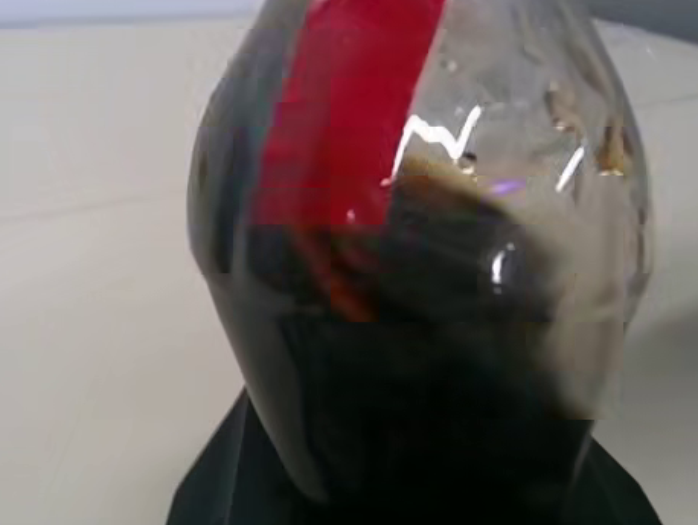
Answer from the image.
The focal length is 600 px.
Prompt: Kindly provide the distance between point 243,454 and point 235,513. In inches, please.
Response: It comes to 0.3 in.

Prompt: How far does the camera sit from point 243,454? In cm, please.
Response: 6.6 cm from the camera.

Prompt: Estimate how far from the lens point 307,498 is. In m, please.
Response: It's roughly 0.062 m from the lens.

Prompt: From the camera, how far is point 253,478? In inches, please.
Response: It's 2.5 in away.

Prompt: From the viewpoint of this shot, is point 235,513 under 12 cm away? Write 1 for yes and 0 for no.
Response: 1

